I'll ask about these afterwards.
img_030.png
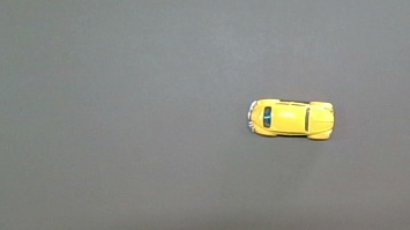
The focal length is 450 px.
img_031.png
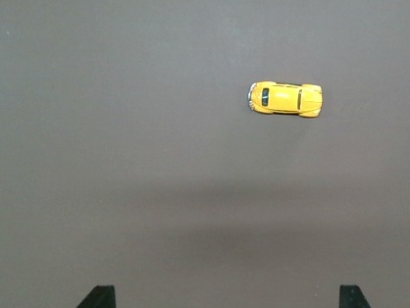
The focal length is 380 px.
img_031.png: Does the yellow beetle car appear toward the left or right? right
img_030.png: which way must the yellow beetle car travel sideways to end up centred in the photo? left
